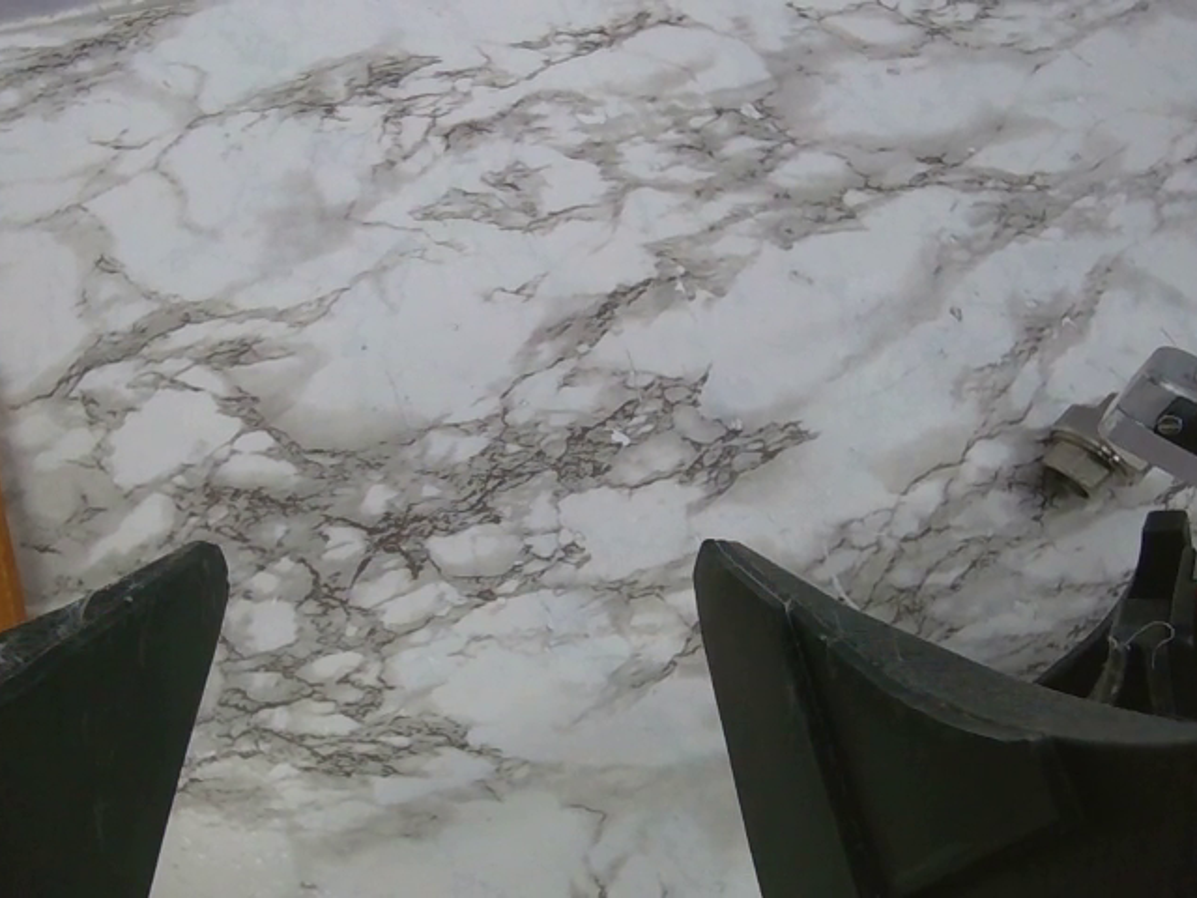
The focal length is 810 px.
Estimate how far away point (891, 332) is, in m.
0.394
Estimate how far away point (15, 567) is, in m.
0.321
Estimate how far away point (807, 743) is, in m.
0.100
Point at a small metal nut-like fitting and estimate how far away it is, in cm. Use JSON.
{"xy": [1081, 459], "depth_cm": 35.0}
